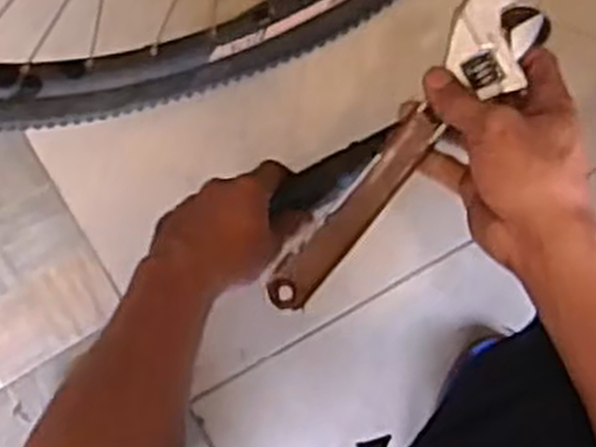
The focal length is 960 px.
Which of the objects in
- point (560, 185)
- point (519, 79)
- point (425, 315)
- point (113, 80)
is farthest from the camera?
point (425, 315)

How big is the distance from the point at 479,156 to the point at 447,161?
2.65 inches

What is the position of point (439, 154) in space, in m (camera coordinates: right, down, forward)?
(0.087, -0.043, 0.594)

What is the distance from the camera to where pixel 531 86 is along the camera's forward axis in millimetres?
571

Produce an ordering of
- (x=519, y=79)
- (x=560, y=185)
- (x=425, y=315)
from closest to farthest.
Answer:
1. (x=560, y=185)
2. (x=519, y=79)
3. (x=425, y=315)

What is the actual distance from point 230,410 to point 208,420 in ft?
0.071

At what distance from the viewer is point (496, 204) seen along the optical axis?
20.47 inches

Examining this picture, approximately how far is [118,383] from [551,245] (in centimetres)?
23.2

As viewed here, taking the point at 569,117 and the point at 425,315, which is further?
the point at 425,315

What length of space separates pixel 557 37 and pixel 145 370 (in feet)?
1.640

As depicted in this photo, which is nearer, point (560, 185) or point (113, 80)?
point (560, 185)

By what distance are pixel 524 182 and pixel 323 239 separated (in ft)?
0.458

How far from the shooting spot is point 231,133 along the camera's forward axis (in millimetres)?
831

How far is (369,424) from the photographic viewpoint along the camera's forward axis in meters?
0.848

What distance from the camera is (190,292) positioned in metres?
0.585

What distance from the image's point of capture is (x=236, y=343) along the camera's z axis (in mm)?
838

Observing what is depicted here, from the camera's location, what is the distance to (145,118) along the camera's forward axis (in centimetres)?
83.2

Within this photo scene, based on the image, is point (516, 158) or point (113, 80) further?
point (113, 80)

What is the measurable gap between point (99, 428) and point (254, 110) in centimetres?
42.9

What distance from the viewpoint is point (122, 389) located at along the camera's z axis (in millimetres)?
477

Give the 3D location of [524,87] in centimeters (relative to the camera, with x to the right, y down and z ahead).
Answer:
(13.5, -8.1, 57.5)

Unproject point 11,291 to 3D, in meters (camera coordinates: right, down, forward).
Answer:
(-0.254, 0.060, 0.855)

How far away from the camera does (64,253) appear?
84.8cm
